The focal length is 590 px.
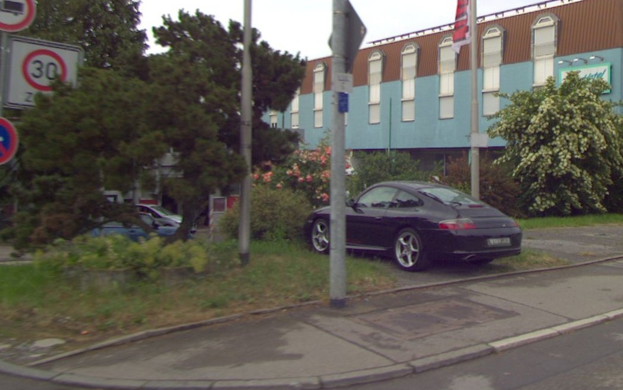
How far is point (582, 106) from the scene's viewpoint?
19196mm

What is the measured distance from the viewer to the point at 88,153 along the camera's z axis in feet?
23.9

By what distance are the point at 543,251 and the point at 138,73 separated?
7.20 metres

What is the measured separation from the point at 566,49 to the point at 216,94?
95.0ft

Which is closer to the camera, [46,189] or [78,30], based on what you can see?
[46,189]

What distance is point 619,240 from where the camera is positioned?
12.0m

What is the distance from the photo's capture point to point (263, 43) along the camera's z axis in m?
8.55

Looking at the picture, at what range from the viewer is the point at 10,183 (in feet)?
28.4

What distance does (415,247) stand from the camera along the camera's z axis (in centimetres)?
853

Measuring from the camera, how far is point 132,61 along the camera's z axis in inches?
334

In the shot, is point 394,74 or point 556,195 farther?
point 394,74

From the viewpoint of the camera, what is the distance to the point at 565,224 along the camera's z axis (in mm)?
15986

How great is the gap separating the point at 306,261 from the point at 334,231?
2730mm

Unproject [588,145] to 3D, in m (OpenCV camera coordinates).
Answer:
(9.83, -1.67, 19.99)

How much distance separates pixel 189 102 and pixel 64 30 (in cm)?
2001

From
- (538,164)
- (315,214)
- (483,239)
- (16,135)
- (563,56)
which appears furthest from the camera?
(563,56)

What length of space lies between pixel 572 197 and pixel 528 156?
88.9 inches

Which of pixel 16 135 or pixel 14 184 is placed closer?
pixel 16 135

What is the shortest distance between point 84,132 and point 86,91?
0.52 metres

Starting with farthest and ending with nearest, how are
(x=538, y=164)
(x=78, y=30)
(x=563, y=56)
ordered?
(x=563, y=56) > (x=78, y=30) > (x=538, y=164)

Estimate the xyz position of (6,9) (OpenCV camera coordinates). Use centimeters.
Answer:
(-384, -227, 785)

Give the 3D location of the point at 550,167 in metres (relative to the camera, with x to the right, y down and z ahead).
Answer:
(8.30, -0.89, 19.74)

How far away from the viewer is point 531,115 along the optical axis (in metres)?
20.5
